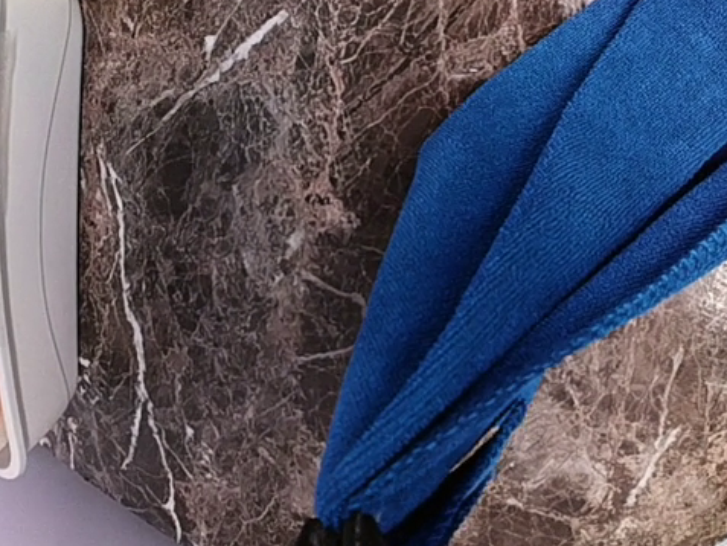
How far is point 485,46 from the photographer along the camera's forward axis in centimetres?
17.5

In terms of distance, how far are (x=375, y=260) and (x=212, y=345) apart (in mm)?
107

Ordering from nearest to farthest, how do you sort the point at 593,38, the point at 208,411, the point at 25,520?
the point at 593,38, the point at 208,411, the point at 25,520

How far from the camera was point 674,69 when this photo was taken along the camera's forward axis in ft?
0.473

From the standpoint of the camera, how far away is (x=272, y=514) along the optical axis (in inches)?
11.56

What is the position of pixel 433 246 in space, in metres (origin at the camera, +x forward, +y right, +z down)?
(0.184, 0.025, -0.009)

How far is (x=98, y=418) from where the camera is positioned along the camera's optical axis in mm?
336

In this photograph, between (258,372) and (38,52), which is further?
(258,372)

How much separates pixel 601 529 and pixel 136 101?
31.5 centimetres

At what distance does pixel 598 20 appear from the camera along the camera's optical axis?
6.03 inches

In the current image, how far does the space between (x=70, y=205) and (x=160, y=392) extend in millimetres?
124

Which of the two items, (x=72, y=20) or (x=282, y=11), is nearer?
(x=282, y=11)

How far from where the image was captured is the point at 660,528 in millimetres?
204

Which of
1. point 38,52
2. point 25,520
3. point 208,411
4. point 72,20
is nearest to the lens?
point 38,52

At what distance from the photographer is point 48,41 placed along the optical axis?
20.2 centimetres

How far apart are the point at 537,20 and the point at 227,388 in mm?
231

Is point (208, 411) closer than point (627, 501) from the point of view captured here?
No

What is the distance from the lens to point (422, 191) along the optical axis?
185 mm

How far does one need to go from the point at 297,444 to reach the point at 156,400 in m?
0.100

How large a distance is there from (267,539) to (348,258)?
0.667 ft

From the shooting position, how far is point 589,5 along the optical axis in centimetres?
15.5

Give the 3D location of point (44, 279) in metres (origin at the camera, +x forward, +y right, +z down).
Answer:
(0.250, -0.174, 0.005)

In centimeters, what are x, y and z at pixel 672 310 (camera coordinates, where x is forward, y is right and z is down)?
(17.7, 11.9, 1.5)
